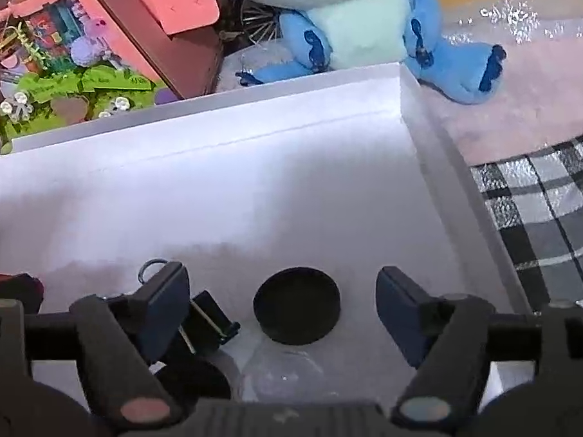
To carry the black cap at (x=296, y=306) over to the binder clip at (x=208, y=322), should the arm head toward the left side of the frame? Yes.
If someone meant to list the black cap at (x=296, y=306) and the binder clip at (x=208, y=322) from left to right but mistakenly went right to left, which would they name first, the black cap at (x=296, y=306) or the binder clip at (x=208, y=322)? The black cap.
